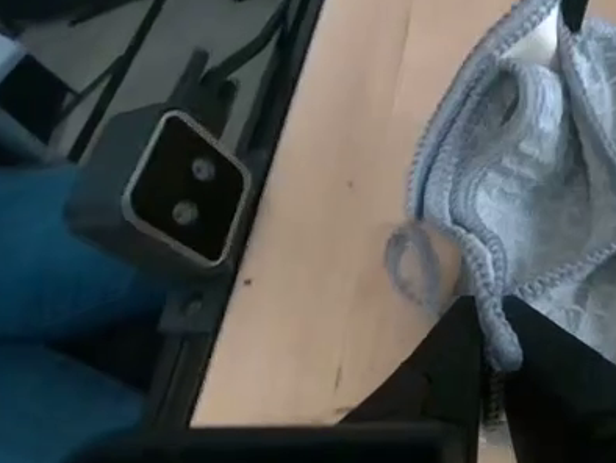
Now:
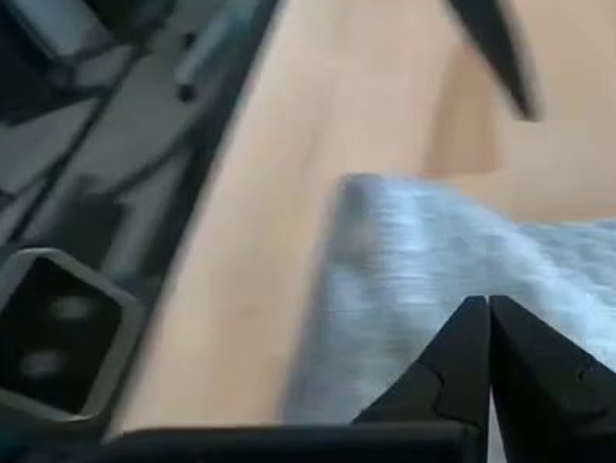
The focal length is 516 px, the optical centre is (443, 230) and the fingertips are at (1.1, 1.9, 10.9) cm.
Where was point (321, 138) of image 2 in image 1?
[412, 12]
